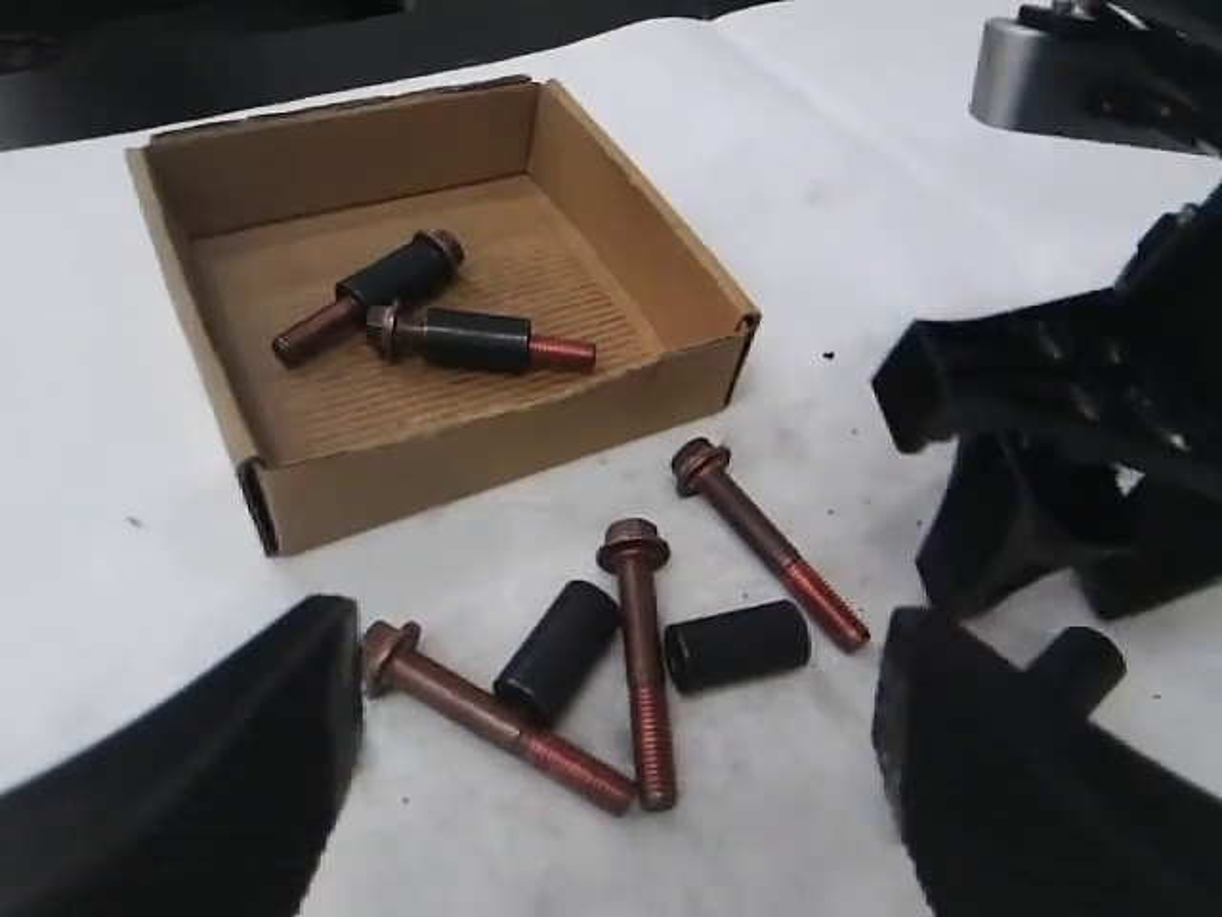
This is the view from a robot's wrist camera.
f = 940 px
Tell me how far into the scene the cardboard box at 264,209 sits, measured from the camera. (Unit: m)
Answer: about 0.347 m
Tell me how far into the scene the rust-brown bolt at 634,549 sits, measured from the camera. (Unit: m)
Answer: about 0.254 m
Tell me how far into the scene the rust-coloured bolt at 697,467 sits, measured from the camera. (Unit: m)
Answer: about 0.274 m
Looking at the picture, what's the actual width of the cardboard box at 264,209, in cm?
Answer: about 15.4 cm
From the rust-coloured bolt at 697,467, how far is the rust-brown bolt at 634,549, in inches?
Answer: about 1.4 in
